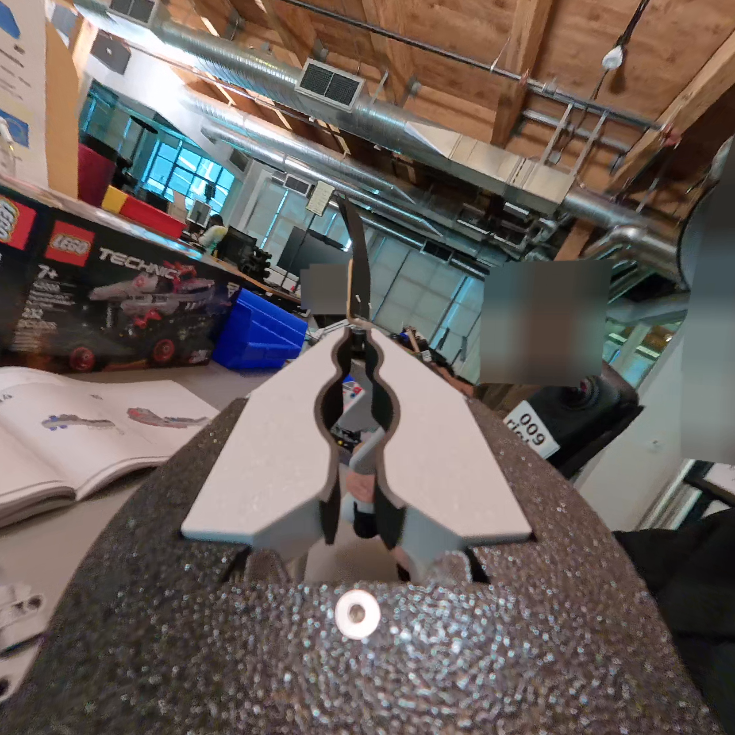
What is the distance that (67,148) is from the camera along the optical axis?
1.218 ft

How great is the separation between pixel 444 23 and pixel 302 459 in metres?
4.34

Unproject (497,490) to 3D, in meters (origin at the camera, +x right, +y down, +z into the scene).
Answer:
(0.026, 0.025, 0.073)

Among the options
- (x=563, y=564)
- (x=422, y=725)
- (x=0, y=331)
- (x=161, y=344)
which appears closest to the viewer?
(x=422, y=725)

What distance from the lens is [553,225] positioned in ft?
12.98

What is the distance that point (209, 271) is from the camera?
1.394 feet

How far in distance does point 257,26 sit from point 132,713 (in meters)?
6.04

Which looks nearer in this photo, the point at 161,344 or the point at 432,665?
the point at 432,665

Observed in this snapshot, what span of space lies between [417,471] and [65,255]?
32.9cm

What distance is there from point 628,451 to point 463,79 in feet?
13.09

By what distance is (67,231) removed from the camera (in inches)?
10.40

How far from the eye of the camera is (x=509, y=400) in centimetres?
222.6

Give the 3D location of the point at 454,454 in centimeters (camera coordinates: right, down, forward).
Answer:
(1.9, 2.0, 8.1)

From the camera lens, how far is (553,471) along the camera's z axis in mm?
78

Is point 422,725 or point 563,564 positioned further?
point 563,564

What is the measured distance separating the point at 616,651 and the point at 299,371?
0.09 metres

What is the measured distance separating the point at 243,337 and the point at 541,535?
52.2 centimetres

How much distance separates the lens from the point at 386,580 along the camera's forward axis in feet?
0.91

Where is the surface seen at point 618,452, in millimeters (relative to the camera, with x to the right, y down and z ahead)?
(2412, 826, 3479)

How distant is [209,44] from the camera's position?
3.94 metres

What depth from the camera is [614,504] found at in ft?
11.38

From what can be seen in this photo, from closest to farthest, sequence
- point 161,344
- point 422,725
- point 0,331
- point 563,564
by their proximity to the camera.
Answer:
1. point 422,725
2. point 563,564
3. point 0,331
4. point 161,344

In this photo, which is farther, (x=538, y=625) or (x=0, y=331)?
(x=0, y=331)
